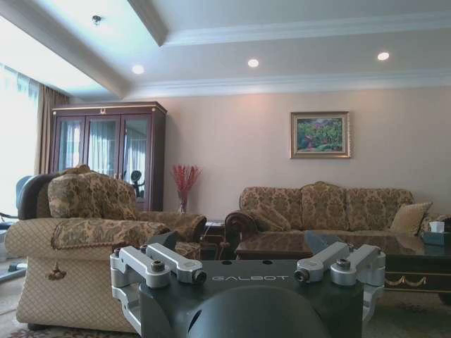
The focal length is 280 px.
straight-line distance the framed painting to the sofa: 101 centimetres.
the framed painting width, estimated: 77 centimetres.
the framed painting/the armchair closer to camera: The armchair.
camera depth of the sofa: 331 centimetres.
